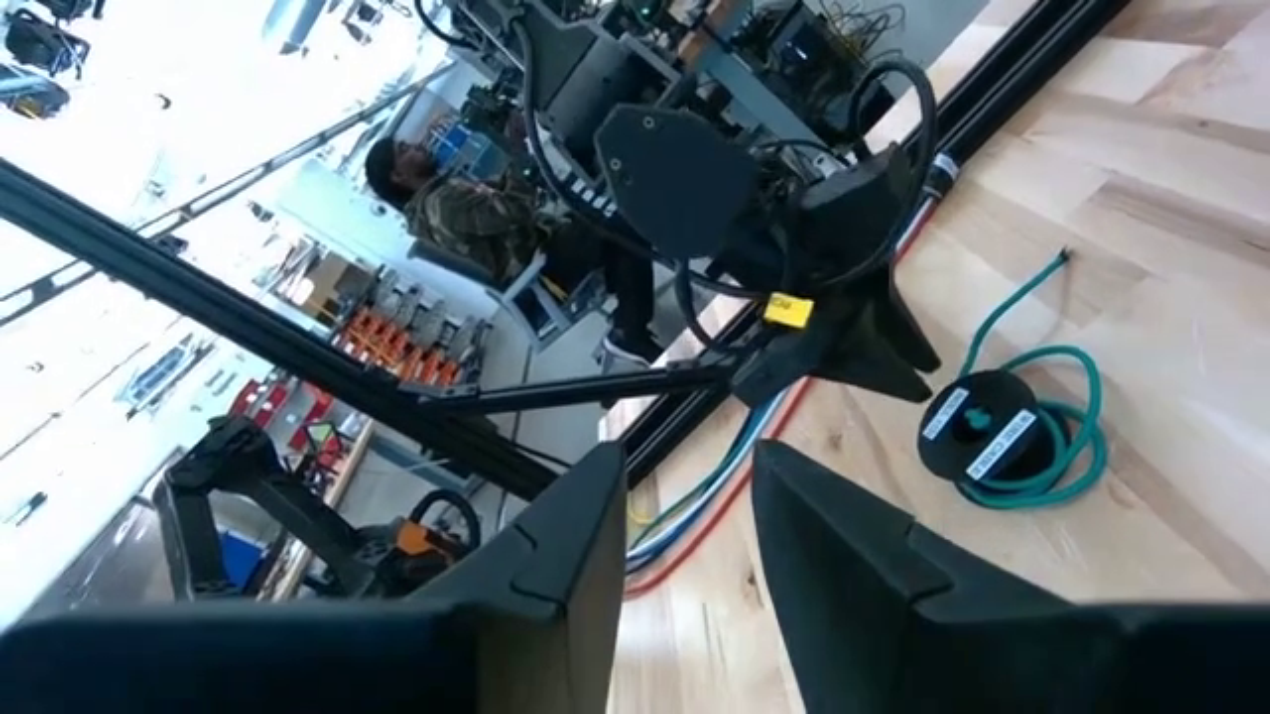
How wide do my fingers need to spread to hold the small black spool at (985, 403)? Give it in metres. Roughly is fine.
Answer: I'd estimate 0.06m.
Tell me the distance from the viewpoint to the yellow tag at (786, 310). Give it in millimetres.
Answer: Looks like 319mm.
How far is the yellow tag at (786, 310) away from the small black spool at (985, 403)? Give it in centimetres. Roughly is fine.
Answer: Estimated: 13cm.
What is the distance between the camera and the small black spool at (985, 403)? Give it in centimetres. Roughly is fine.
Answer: The small black spool at (985, 403) sits about 35cm away.
